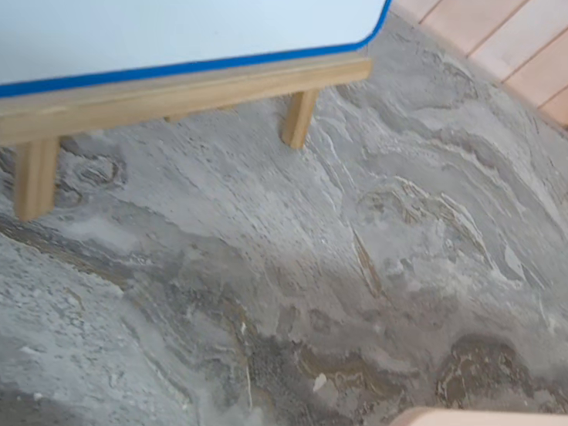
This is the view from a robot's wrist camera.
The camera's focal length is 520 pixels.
Operator: Find the depth of the point at (249, 204). I need it in mm. Tell me briefly.
Robot: In camera coordinates, the point at (249, 204) has a depth of 364 mm.
Operator: Find the depth of the point at (539, 119). I need it in mm. Tell me briefly.
Robot: In camera coordinates, the point at (539, 119) has a depth of 585 mm.
Operator: Find the depth of the point at (99, 373). I need it in mm. Tell me briefly.
Robot: In camera coordinates, the point at (99, 373) has a depth of 291 mm.
Operator: Find the depth of the point at (495, 228). I need it in mm. Tell me briefly.
Robot: In camera coordinates, the point at (495, 228) has a depth of 475 mm.
